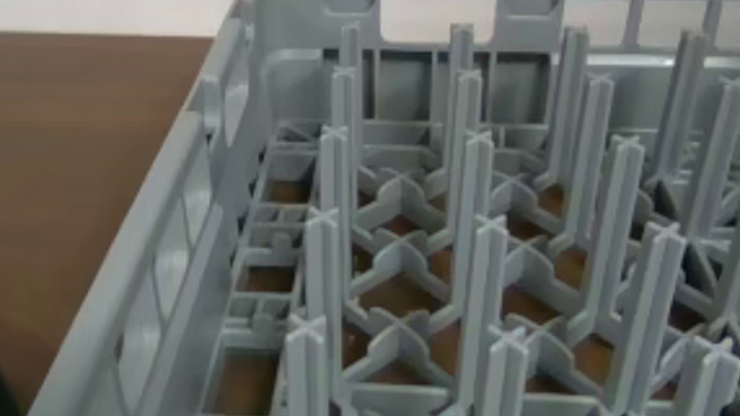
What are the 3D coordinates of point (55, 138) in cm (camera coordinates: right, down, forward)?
(-19.5, -4.3, 50.4)

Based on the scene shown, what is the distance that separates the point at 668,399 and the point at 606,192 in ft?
0.27

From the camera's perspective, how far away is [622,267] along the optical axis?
1.271ft

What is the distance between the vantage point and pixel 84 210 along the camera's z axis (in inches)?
17.39

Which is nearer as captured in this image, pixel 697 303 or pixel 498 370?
pixel 498 370

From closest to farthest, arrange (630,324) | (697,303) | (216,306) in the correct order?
(630,324) < (216,306) < (697,303)

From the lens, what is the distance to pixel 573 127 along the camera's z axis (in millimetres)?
449

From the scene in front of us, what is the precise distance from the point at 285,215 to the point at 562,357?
0.15m

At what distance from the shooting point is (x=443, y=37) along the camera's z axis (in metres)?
0.48

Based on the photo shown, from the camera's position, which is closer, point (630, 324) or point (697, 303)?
point (630, 324)

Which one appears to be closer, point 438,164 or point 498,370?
point 498,370

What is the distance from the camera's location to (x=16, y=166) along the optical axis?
18.80 inches

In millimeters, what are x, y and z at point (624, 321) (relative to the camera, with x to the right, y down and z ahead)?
(85, 38, 296)

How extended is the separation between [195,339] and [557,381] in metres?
0.14

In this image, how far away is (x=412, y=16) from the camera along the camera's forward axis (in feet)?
1.56

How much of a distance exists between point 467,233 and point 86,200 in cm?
22.3

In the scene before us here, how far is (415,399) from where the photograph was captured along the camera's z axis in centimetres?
31.7

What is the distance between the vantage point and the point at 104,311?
0.22m

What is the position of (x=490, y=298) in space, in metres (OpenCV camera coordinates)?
(0.038, 0.029, 0.280)

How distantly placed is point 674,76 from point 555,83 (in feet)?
0.21

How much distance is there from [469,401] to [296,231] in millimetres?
130

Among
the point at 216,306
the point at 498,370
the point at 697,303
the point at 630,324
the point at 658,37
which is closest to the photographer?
the point at 498,370

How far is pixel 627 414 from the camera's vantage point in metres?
0.31
